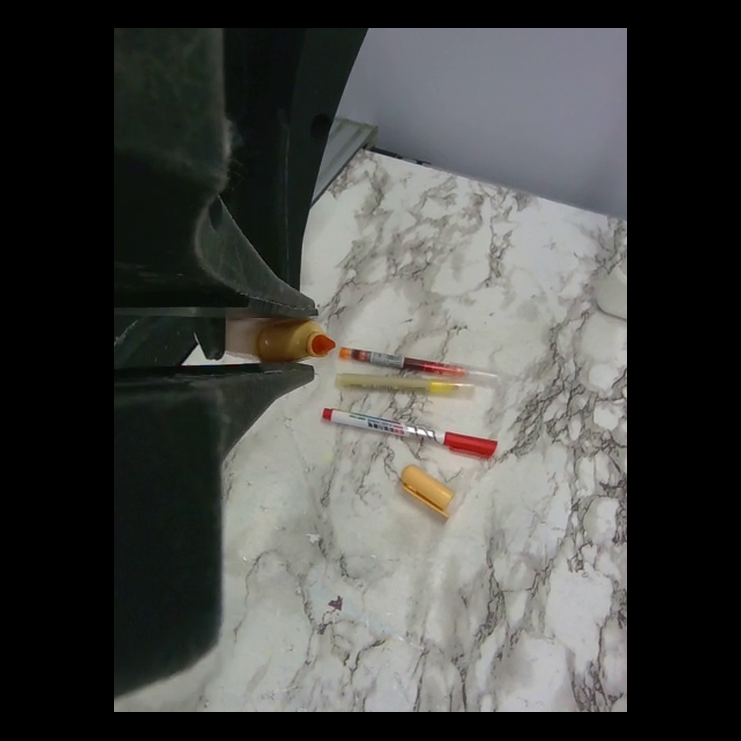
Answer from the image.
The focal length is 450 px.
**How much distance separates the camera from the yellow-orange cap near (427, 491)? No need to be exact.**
33 cm.

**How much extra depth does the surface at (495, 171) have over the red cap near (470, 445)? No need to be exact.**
26 cm.

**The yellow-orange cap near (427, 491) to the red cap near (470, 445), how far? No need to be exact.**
6 cm.

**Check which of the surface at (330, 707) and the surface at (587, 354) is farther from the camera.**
The surface at (587, 354).

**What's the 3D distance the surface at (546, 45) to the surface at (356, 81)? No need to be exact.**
24 cm.

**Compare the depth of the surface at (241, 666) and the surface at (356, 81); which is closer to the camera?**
The surface at (241, 666).

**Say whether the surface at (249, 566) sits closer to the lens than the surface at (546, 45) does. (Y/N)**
Y.

